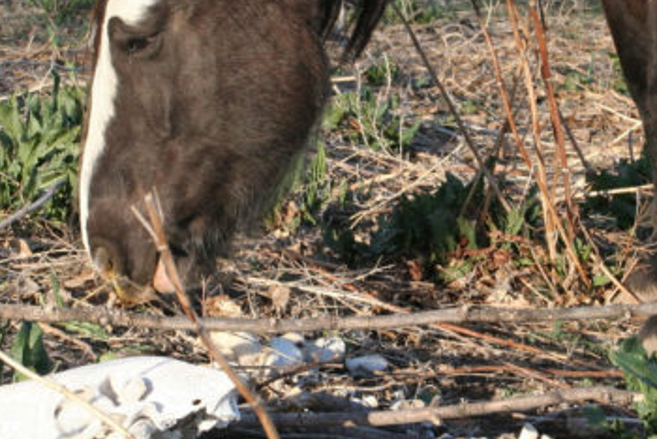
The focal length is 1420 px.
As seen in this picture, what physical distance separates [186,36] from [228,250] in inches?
19.9

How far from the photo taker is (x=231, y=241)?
3.29m

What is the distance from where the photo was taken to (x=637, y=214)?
3.88 metres

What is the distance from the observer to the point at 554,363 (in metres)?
3.23

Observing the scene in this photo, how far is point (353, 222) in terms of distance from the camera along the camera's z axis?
4.09 metres

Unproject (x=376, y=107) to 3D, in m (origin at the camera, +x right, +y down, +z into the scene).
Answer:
(0.16, -0.37, 4.72)

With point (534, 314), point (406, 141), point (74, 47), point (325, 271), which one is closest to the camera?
point (534, 314)

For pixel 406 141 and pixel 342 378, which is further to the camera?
pixel 406 141

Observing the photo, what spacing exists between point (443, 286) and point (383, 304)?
38 centimetres

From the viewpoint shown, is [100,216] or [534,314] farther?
[100,216]

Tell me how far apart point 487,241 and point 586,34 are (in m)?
2.71

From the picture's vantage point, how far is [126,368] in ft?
7.99

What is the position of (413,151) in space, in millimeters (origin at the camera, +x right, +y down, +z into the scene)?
(283, -226, 4705)

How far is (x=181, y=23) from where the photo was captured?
310cm

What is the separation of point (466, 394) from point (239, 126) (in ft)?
2.55

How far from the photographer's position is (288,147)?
3274mm

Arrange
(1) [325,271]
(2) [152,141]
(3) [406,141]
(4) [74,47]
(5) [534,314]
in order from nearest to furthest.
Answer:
1. (5) [534,314]
2. (2) [152,141]
3. (1) [325,271]
4. (3) [406,141]
5. (4) [74,47]

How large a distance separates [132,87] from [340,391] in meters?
0.80

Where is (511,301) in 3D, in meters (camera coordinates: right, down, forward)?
(0.48, 0.21, 3.68)

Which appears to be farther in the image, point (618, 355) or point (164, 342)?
point (164, 342)

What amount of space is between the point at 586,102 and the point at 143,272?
258 cm

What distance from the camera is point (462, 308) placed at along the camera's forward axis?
94.6 inches

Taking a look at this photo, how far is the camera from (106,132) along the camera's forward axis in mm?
3128
